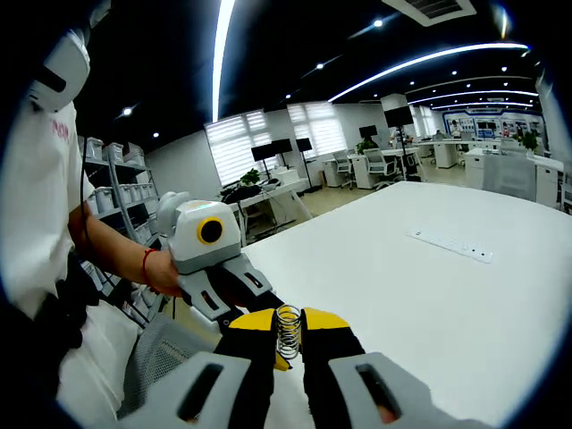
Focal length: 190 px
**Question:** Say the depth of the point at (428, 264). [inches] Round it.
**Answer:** ~14 inches

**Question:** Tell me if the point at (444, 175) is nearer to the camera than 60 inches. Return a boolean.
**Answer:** false

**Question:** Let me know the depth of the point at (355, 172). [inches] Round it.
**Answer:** ~154 inches

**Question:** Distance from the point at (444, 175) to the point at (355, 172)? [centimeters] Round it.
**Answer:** ~225 centimeters

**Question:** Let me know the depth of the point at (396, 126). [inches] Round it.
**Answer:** ~110 inches

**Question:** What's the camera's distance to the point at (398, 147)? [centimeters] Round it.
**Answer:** ~357 centimeters

